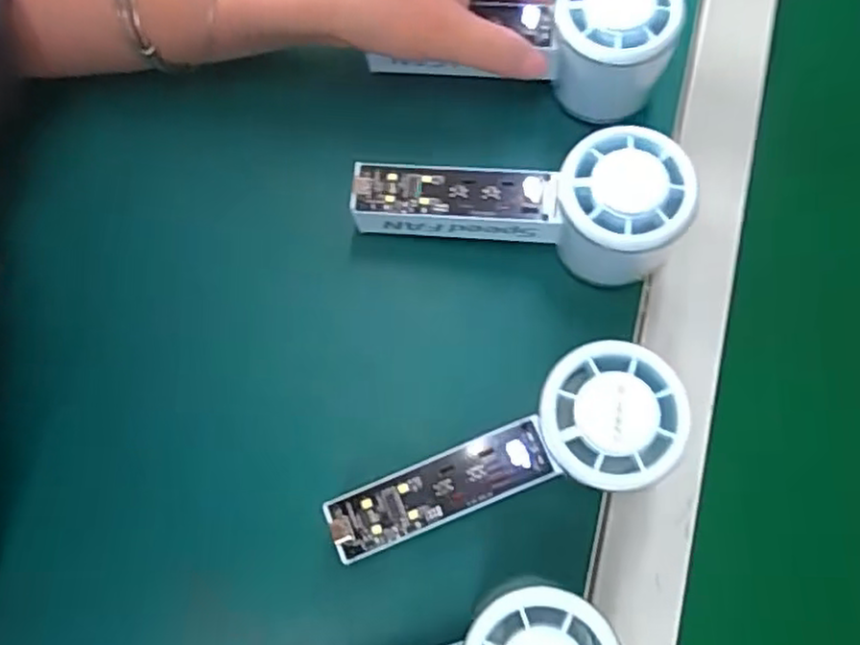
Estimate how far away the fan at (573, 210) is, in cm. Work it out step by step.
Opposite edges: (348, 206), (697, 206)
Actual size ~ 16.3 cm
Size in the image = 697 - 348 = 349 px
Focal length ~ 690 px
Distance = focal length * actual size / size in the image = 690 * 16.3 / 349 = 32.2 cm
